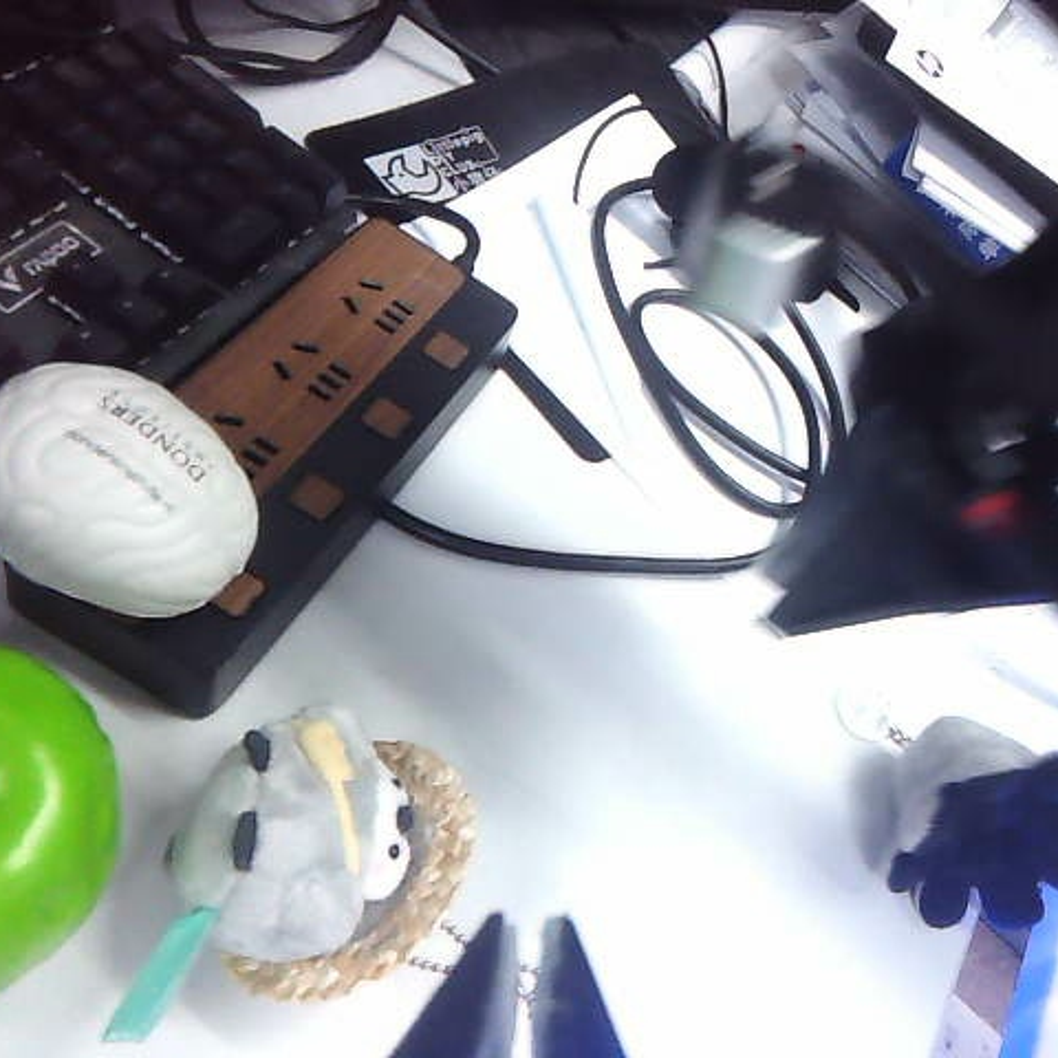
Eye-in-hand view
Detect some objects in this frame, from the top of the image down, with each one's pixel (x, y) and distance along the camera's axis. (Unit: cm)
1. black cable: [371, 29]; 51.2 cm
2. black cable: [397, 208]; 45.6 cm
3. black power strip: [329, 400]; 34.4 cm
4. black cable: [395, 516]; 36.8 cm
5. gray plush toy: [292, 834]; 23.9 cm
6. woven straw hat: [441, 836]; 27.3 cm

